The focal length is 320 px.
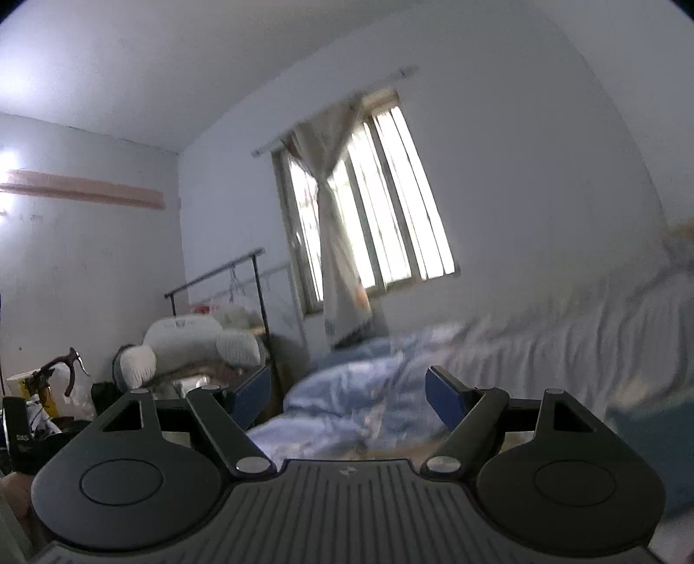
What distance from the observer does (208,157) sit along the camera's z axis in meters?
2.351

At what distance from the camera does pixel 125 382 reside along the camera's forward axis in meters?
1.126

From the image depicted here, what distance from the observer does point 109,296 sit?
181.0 centimetres

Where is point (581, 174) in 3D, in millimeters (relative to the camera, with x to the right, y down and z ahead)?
(1099, -559, 1157)

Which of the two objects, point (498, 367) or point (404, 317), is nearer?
point (498, 367)

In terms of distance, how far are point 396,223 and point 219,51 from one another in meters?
1.689

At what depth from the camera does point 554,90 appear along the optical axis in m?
1.171

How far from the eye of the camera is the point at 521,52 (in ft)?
4.023

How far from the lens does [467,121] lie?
142.0 cm

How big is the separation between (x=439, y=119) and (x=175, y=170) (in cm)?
235.0

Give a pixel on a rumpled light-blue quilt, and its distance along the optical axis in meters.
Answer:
[360, 391], 1.201 meters

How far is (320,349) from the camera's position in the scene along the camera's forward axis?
1.834 m

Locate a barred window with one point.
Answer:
[391,226]

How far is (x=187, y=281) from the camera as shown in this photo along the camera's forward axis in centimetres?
243.7

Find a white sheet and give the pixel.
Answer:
[586, 330]

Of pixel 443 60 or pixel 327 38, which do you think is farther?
pixel 327 38

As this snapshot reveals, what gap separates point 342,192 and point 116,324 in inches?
68.78

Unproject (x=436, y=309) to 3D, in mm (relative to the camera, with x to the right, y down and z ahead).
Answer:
(429, 76, 1522)

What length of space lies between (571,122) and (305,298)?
5.890 feet

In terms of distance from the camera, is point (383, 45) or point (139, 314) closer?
point (383, 45)

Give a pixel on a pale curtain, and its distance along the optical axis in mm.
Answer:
[334, 208], 1722 mm

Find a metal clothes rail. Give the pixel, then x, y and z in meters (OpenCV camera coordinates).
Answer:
[217,270], at (-0.824, -0.145, 1.966)
